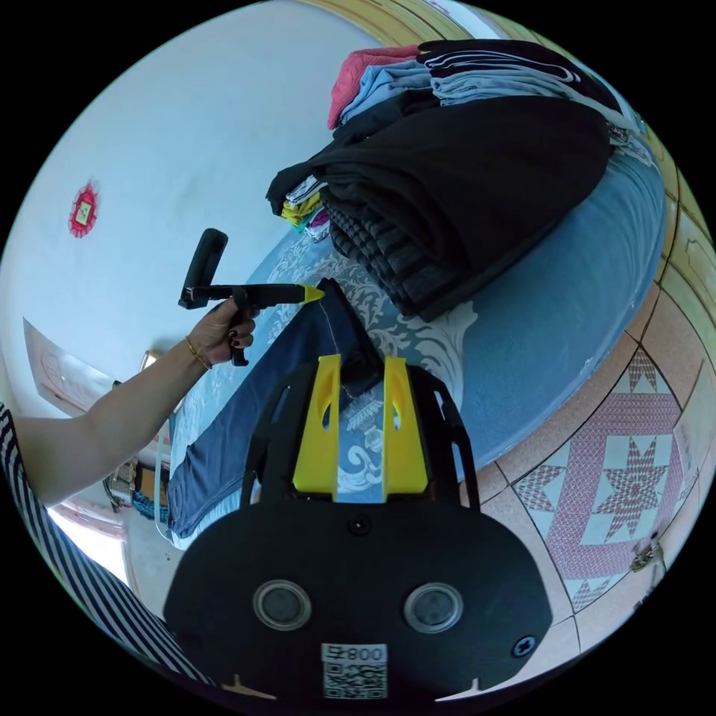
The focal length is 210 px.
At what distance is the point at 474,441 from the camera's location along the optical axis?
5.81 inches

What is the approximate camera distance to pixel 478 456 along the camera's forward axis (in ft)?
0.467

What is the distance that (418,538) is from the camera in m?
0.041

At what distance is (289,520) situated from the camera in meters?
0.044

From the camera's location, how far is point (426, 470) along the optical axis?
0.064 m

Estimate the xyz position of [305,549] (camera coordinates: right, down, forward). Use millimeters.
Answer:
(-14, 45, 38)

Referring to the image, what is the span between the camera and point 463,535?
0.133 feet

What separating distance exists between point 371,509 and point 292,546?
0.022 meters

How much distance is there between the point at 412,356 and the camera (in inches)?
7.99

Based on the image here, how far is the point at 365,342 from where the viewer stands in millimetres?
236

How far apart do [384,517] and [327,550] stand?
1.7cm

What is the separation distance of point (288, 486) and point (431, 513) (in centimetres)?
4.4

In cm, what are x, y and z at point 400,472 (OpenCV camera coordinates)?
(1.3, 3.6, 6.4)

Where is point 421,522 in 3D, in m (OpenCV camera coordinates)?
(0.015, 0.041, 0.045)

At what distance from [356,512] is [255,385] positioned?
413 millimetres

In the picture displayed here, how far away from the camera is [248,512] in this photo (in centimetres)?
4.5
